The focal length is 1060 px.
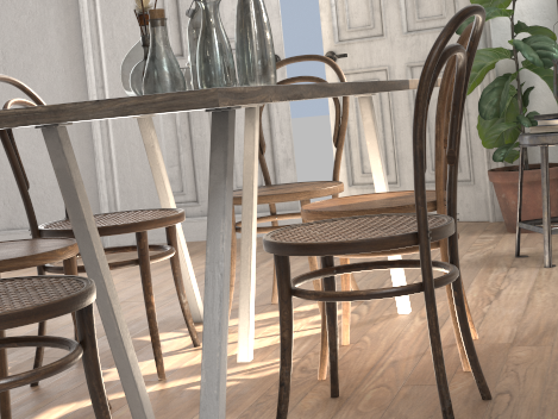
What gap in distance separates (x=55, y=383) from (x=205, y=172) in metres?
3.10

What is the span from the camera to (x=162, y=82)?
241 centimetres

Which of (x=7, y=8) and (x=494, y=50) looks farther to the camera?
(x=7, y=8)

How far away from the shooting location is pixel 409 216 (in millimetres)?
2548

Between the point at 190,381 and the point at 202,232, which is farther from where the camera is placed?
the point at 202,232

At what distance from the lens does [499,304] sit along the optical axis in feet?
11.7

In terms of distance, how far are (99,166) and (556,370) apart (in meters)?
4.06

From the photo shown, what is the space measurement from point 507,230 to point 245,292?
2.37 meters

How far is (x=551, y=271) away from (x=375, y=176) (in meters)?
1.07

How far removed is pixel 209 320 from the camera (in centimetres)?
197

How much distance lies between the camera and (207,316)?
1.97 m

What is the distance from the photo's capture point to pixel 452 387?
2651mm

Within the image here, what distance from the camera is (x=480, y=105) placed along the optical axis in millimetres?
5070

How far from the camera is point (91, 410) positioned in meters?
2.82

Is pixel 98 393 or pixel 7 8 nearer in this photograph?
pixel 98 393

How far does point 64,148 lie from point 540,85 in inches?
149

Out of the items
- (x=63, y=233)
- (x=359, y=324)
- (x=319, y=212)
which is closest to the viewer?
(x=319, y=212)

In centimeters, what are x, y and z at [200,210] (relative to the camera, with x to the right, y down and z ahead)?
(-45, 0, 619)

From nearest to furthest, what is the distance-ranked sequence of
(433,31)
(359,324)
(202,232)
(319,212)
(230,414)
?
(230,414), (319,212), (359,324), (433,31), (202,232)

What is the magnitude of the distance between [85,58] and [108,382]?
11.4 ft

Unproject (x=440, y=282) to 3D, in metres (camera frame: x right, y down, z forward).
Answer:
(0.35, 0.16, 2.27)

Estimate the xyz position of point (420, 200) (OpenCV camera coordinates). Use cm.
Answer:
(29, -2, 218)

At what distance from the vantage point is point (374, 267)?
258 centimetres
